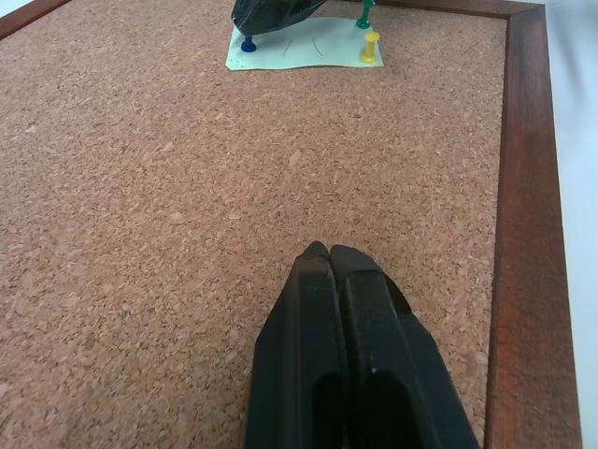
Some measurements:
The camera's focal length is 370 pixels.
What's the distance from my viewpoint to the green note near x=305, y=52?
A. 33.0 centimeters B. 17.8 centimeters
B
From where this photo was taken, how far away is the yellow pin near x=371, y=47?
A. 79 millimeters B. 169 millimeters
B
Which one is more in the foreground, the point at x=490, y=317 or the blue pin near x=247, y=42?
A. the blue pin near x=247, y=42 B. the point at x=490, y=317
B
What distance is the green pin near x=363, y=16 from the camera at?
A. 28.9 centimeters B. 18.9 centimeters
B
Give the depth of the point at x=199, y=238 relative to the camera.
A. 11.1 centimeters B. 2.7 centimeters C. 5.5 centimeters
A
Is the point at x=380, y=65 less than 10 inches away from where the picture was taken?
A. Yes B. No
A
